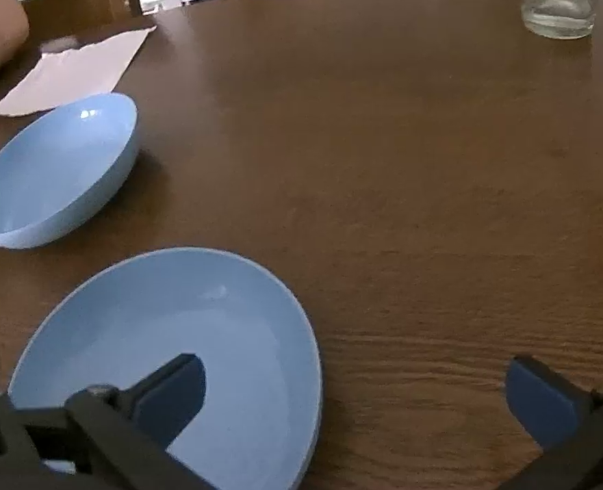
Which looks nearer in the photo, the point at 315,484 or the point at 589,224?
the point at 315,484

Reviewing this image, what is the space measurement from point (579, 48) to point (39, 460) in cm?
40.2

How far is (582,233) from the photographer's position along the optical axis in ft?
0.722

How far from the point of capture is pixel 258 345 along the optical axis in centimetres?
20.1

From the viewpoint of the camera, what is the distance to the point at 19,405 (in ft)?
0.645

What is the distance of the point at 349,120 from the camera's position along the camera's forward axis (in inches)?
12.48

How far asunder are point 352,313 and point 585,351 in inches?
4.05

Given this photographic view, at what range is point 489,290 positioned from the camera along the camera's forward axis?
213 millimetres

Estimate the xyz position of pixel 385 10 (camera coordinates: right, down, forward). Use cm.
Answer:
(7.1, -21.1, 41.8)

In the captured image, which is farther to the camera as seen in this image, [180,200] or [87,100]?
[87,100]

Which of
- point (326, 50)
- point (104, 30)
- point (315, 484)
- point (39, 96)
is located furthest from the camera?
point (104, 30)

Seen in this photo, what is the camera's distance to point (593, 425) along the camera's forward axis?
70 millimetres

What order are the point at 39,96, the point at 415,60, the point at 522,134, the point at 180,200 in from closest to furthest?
the point at 522,134
the point at 180,200
the point at 415,60
the point at 39,96

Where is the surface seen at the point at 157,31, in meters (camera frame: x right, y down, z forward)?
(-0.164, -0.232, 0.511)

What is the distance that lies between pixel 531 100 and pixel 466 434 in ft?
0.723

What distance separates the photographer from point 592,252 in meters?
0.211

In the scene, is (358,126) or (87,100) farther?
(87,100)

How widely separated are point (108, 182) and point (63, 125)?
0.386ft

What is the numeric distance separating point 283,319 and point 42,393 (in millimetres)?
120

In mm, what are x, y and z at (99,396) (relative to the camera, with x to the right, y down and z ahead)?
(-40, 29, 91)

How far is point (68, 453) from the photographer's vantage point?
0.081 m

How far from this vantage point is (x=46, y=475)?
60mm

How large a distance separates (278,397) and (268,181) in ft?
0.481
